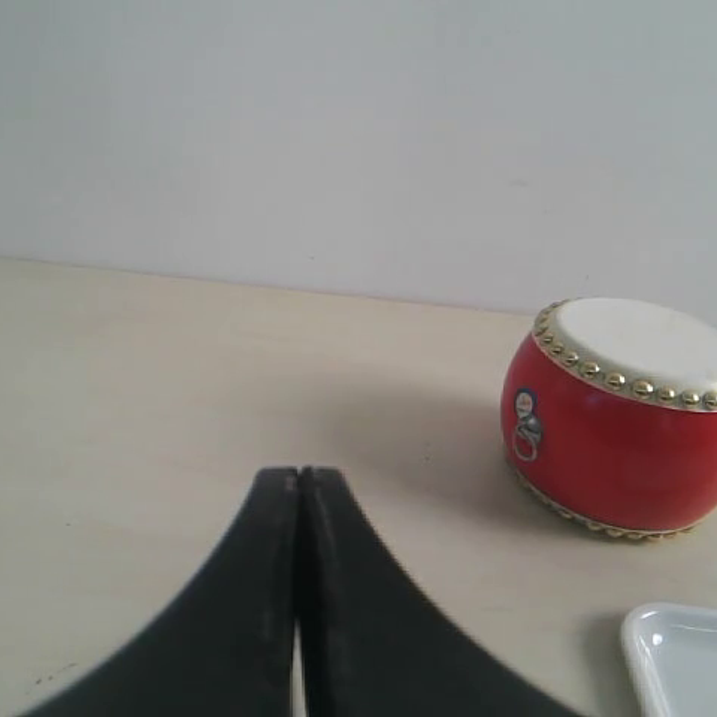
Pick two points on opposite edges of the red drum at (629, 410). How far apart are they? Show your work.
Real span ≈ 14.4 cm
Opposite edges: (591, 528), (664, 308)
Apparent span = √((664 - 591)² + (528 - 308)²) = 232 px
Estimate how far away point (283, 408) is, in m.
0.527
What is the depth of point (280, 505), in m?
0.100
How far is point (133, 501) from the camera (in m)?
0.428
